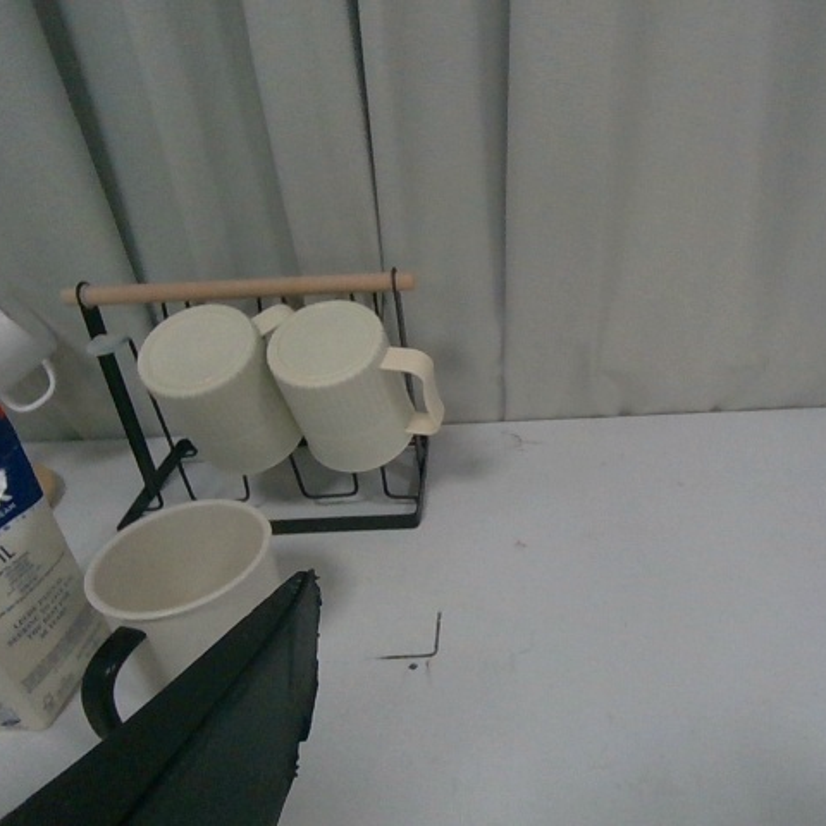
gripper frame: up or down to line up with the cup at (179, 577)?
To aim directly at the cup at (179, 577), the end effector must shift, in its own frame, down.
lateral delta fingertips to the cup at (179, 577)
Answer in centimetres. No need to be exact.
Approximately 21 centimetres to the left.
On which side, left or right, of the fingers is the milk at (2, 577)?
Left, I think.
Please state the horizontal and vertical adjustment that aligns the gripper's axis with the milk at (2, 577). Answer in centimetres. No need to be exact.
Move the gripper 27 centimetres to the left and 17 centimetres down.
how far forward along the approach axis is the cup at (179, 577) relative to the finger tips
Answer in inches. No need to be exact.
The cup at (179, 577) is 9 inches ahead.
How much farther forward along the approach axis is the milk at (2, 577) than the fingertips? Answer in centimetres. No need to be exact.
About 18 centimetres.
